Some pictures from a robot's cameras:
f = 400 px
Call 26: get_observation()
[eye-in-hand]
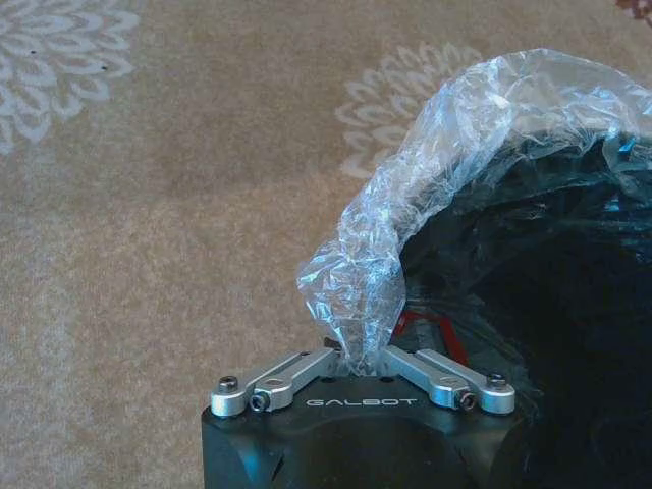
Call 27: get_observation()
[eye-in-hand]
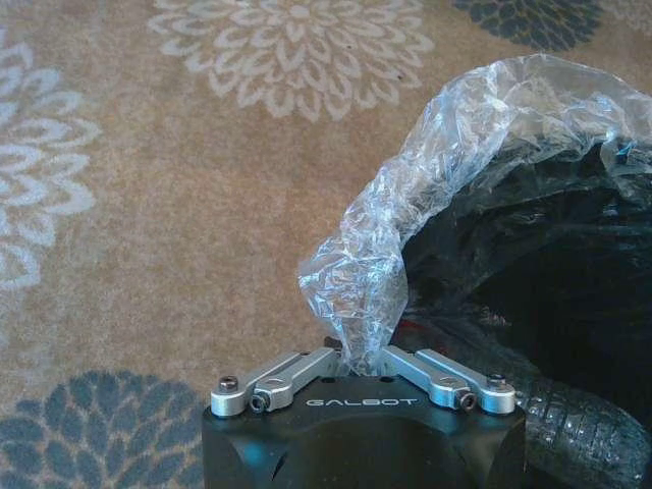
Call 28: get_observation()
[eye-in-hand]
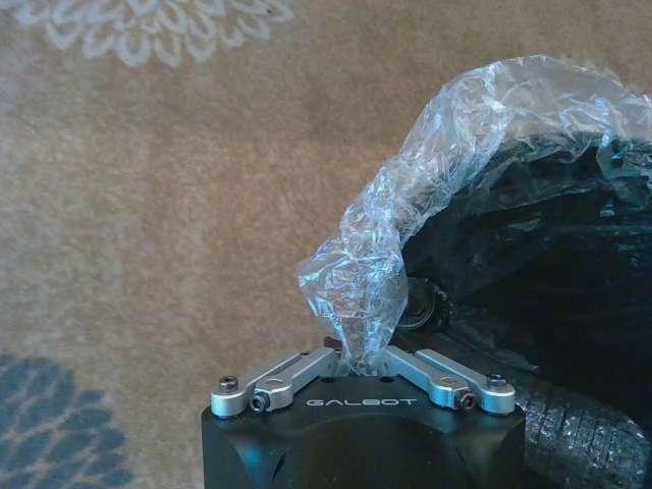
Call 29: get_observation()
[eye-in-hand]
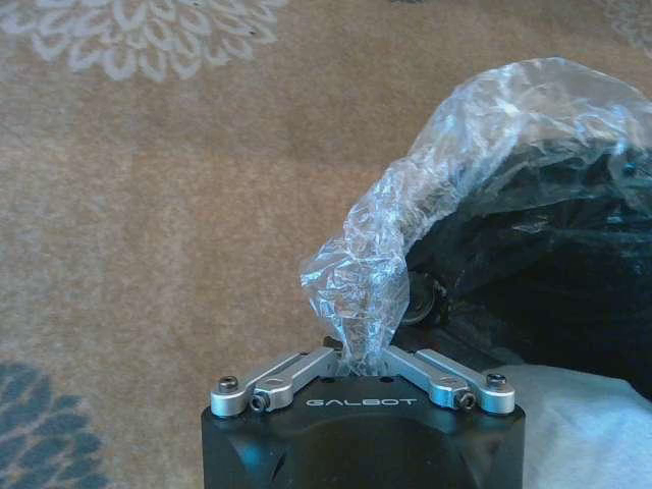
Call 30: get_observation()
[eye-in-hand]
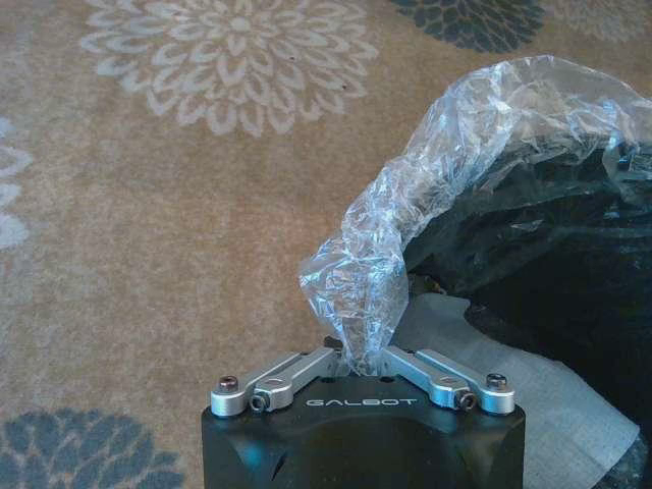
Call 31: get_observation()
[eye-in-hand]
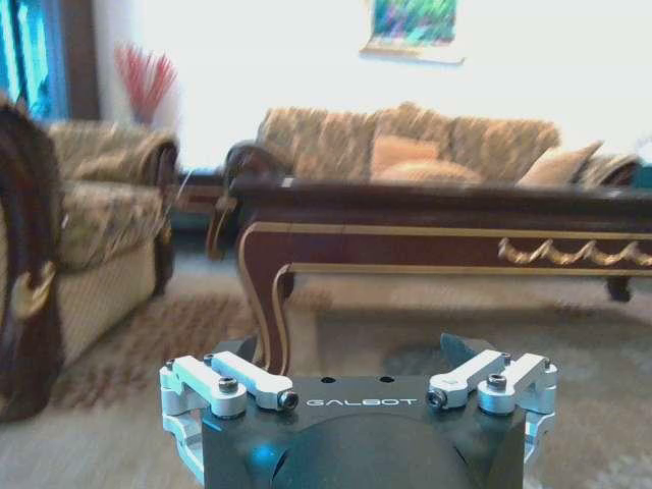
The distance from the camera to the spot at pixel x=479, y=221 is 0.93 meters.
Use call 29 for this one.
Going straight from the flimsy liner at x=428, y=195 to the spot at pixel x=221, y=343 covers 0.32 meters.
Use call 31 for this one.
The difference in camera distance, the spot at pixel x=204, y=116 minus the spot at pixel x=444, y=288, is 0.93 meters.
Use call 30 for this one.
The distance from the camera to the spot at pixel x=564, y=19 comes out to 0.85 meters.
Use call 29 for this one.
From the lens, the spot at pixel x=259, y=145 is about 0.54 meters away.
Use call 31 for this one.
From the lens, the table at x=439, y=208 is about 0.91 meters away.
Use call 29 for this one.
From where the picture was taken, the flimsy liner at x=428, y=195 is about 0.18 meters away.
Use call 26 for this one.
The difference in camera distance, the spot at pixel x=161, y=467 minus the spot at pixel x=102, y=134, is -0.13 meters.
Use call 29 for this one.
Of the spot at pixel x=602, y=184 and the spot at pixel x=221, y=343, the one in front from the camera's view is the spot at pixel x=602, y=184.
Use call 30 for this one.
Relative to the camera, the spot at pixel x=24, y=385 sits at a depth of 0.39 meters.
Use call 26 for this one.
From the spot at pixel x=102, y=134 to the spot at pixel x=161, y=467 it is 0.41 meters.
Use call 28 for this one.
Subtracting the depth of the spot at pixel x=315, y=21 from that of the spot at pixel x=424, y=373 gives -0.46 meters.
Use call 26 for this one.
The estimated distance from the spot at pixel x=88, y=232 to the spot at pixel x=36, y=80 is 0.25 meters.
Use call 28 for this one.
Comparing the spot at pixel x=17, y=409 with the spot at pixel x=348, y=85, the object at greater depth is the spot at pixel x=348, y=85.
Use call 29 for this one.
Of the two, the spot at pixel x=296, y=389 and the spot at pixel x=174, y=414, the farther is the spot at pixel x=174, y=414.
